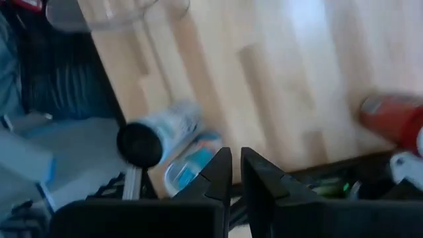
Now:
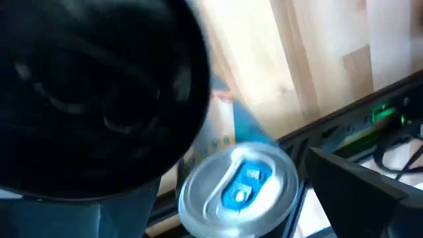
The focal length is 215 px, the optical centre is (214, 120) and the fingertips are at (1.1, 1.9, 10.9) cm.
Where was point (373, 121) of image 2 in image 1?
[319, 182]
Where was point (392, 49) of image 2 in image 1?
[339, 134]
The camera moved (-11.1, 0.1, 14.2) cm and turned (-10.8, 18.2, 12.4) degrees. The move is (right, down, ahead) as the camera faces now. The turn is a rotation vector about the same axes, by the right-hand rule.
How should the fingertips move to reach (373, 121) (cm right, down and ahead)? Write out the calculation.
Match in image 1: (319, 182)
Lens distortion: small
With the camera's turn undone = (319, 182) rotated by (10.8, -18.2, -12.4) degrees = (247, 122)
Disparity in x = 247 - 373 = -126 px
Pixels from centre = 247 - 214 = 33 px
Depth = (focal length × move right - pixels from centre × move ahead) / disparity = (215 × (-11.1) - 33 × 14.2) / (-126) = (-2386.5 - 468.6) / (-126) = -2855.1 / (-126) = 22.7 cm
Right of the camera = (x - centre x) × depth / focal length = (373 - 214) × 22.7 / 215 = 16.8 cm
Down from the camera = (y - centre y) × depth / focal length = (121 - 120) × 22.7 / 215 = 0.1 cm
From the fingertips = (right, down, depth) - fingertips = (16.8, 0.1, 22.7) - (1.1, 1.9, 10.9) = (15.7, -1.8, 11.8) cm
Between the fingers? no
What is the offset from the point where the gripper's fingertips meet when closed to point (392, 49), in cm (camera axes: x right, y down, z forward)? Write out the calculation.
Match in image 1: (339, 134)
Lens distortion: small
With the camera's turn undone = (339, 134) rotated by (10.8, -18.2, -12.4) degrees = (257, 76)
Disparity in x = 257 - 392 = -135 px
Pixels from centre = 257 - 214 = 43 px
Depth = (focal length × move right - pixels from centre × move ahead) / disparity = (215 × (-11.1) - 43 × 14.2) / (-135) = (-2386.5 - 610.6) / (-135) = -2997.1 / (-135) = 22.2 cm
Right of the camera ≈ 18.7 cm
Down from the camera ≈ -7.5 cm
From the fingertips = (right, down, depth) - fingertips = (18.7, -7.5, 22.2) - (1.1, 1.9, 10.9) = (17.6, -9.4, 11.3) cm
Between the fingers? no
